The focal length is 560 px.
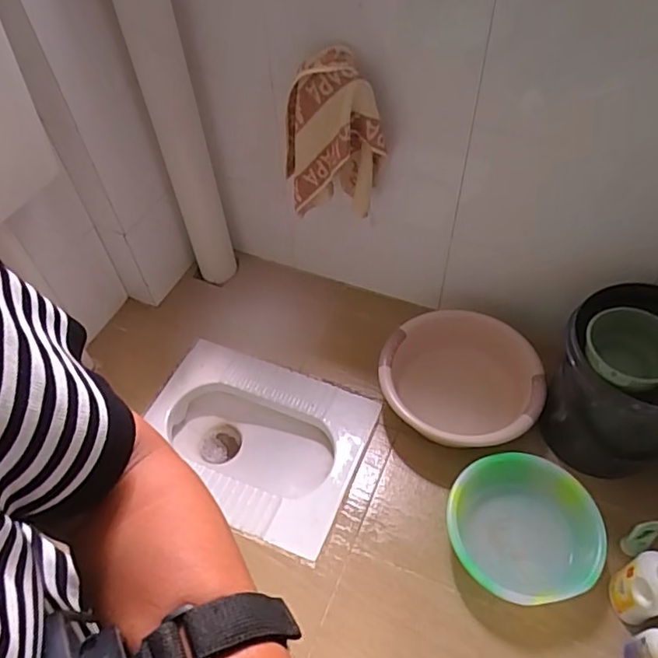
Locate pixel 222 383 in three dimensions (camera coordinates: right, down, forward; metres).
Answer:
(-0.274, 0.138, 1.438)

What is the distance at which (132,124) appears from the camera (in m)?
1.202

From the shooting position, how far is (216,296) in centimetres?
158.8

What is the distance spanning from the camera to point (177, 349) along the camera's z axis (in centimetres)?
151.0

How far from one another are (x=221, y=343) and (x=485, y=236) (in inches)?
28.96

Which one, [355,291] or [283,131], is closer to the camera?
[283,131]

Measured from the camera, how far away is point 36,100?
39.49 inches

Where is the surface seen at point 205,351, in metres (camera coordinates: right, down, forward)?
(-0.329, 0.061, 1.501)

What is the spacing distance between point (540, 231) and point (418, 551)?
77.7cm

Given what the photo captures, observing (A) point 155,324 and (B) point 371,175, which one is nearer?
(B) point 371,175

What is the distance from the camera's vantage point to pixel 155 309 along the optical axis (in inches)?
61.77

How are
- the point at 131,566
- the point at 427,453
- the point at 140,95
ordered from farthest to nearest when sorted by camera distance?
the point at 427,453
the point at 140,95
the point at 131,566

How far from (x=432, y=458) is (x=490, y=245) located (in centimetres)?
53.0

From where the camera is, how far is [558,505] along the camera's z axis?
1.130m

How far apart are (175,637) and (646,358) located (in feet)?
3.344

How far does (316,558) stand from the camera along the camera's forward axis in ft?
3.893

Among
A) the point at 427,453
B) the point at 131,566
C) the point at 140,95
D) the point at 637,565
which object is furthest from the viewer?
the point at 427,453

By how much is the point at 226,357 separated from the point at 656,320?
982 millimetres

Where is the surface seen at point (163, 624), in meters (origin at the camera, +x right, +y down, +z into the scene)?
(-0.066, 0.119, 0.226)

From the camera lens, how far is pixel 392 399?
1.314m

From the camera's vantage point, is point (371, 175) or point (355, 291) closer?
point (371, 175)

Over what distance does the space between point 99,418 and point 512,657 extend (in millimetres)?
1089

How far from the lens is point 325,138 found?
105.5cm
